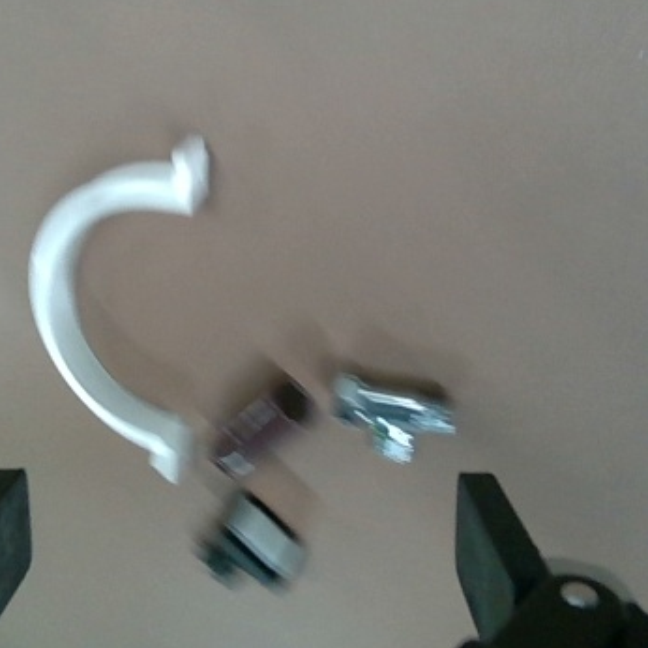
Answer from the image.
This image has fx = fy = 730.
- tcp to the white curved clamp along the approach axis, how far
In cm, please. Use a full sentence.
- Depth-wise, along the approach, the white curved clamp lies in front of the fingers by 20.6 centimeters.
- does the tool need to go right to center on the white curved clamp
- No.
